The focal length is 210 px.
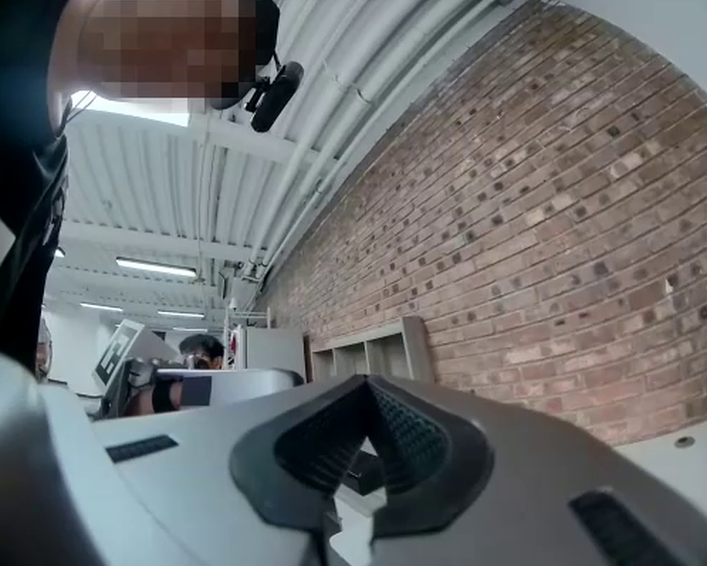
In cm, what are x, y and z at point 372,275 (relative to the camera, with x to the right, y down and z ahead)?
(11.1, -4.1, 124.2)

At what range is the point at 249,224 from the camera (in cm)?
255.0

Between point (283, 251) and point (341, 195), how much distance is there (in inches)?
60.44

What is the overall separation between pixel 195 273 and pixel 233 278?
0.627 meters

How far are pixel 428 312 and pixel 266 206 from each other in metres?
2.162

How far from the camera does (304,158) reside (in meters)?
1.371

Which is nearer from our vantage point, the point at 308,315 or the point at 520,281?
the point at 520,281

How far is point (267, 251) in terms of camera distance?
247.3 cm

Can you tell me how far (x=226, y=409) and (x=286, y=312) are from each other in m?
2.618

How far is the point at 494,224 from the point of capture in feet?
2.215

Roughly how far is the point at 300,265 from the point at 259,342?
0.934 meters

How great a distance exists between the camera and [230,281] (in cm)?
341.2

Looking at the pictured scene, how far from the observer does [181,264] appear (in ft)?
10.316

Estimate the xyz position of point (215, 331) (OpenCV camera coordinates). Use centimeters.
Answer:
(-309.1, 109.7, 435.0)

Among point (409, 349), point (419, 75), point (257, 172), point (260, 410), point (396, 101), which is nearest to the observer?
point (260, 410)

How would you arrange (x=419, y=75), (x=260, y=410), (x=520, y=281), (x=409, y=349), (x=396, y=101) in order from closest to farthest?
(x=260, y=410) < (x=520, y=281) < (x=409, y=349) < (x=419, y=75) < (x=396, y=101)

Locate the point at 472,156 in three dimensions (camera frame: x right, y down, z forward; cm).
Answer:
(49.8, -53.3, 74.8)

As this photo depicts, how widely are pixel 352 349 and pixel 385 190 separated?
0.962 metres

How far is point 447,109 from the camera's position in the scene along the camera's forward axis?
84.3 cm

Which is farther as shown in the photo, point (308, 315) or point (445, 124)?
point (308, 315)

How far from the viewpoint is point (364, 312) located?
4.212ft

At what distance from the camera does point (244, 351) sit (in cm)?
154.2

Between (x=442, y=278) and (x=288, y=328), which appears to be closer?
(x=442, y=278)
